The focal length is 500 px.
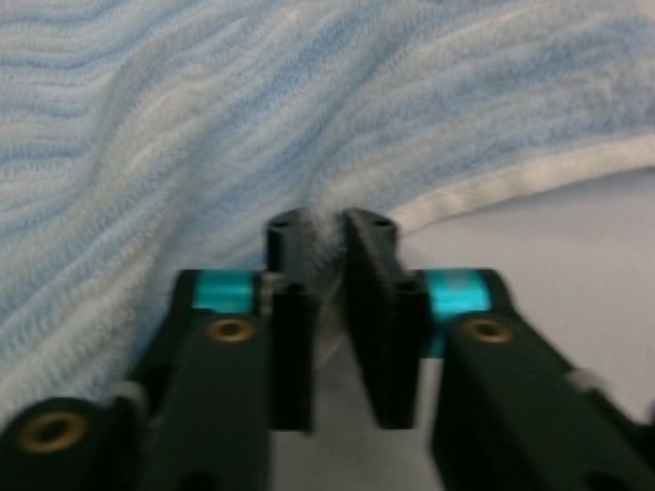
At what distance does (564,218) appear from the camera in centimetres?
11.9

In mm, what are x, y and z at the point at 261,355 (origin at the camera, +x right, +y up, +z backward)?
(-9, -14, -64)

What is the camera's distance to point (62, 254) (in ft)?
0.360

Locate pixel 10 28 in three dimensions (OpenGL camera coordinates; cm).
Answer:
(-11.0, 7.5, -15.9)

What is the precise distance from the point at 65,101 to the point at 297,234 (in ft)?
0.332

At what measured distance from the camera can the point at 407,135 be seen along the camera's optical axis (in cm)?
11.9

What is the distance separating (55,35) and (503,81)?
142 millimetres

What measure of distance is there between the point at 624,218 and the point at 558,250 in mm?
17

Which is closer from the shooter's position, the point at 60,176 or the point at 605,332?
the point at 605,332

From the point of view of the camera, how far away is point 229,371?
61 millimetres

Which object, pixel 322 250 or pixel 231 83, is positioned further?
pixel 231 83

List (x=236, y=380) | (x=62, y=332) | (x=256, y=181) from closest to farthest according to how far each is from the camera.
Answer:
(x=236, y=380) → (x=62, y=332) → (x=256, y=181)

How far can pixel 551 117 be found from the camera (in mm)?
117

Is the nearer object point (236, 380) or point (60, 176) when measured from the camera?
point (236, 380)

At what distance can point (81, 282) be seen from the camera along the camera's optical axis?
0.104 m

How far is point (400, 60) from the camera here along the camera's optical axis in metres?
0.133

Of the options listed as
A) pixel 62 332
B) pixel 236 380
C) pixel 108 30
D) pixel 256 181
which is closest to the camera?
pixel 236 380

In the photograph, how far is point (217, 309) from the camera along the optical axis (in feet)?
0.264

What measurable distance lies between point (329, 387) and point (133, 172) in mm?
73

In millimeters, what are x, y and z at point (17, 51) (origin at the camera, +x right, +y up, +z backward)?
(-105, 66, -155)

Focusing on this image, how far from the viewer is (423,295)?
7.6 cm

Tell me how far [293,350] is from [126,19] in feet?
0.455

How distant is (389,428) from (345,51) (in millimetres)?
106
